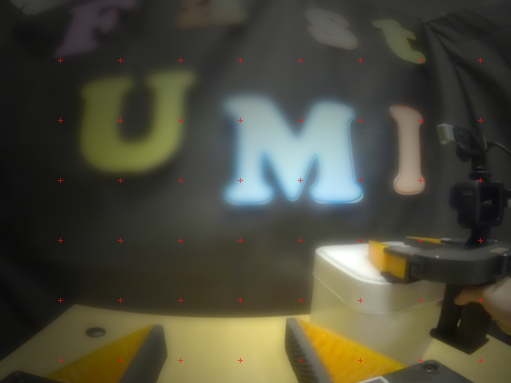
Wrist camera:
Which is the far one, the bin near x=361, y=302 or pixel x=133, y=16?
Pixel x=133, y=16
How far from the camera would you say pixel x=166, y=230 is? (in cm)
73.0 cm
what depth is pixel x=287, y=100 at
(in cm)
80.3 cm
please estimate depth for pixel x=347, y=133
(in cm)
81.2 cm
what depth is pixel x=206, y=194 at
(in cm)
75.0 cm
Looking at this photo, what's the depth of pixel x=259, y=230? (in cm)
76.5 cm
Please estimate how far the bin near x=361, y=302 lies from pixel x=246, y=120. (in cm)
63.1 cm
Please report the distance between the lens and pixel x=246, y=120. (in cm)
76.4 cm
